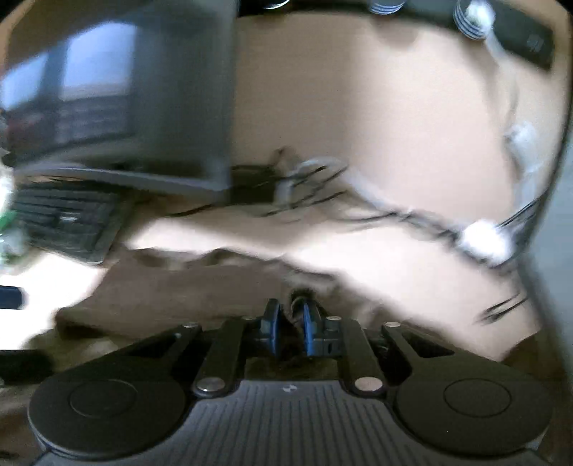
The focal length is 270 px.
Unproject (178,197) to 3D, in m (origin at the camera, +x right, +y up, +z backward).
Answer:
(-0.183, 0.083, -0.392)

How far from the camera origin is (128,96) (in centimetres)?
19.2

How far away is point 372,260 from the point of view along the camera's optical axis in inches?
11.39

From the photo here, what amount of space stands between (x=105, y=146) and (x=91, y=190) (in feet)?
0.421

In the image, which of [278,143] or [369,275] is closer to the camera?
[369,275]

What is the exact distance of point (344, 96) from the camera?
308 millimetres

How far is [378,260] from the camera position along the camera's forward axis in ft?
0.949

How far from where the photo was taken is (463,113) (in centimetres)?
26.2

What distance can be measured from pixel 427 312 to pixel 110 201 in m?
0.417

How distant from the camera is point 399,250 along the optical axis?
30.0 centimetres

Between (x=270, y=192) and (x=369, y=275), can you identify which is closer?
(x=369, y=275)

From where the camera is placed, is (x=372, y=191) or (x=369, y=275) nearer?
(x=369, y=275)

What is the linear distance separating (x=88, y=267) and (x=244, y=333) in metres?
0.317

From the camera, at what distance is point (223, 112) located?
183mm

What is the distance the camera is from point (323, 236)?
12.63 inches

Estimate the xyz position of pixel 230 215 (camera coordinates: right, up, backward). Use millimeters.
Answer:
(-86, 45, -356)

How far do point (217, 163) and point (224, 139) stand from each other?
0.071ft

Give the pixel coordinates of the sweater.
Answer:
[172,287]
